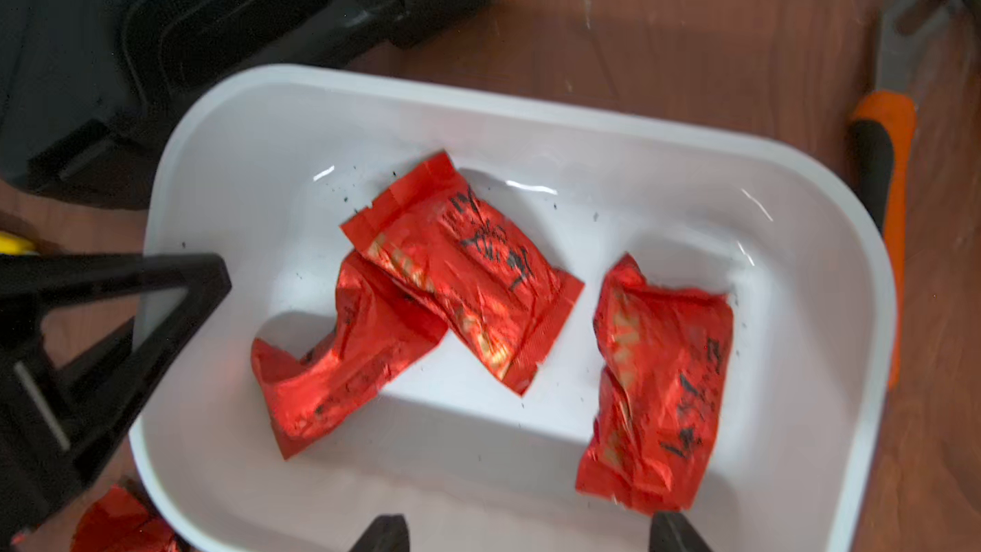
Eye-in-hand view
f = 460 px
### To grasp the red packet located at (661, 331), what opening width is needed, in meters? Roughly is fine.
0.05 m.

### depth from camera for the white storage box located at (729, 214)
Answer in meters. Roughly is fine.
0.19 m.

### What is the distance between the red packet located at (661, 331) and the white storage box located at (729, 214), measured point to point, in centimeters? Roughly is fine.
5 cm.

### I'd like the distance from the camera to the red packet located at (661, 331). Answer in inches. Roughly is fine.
7 in.

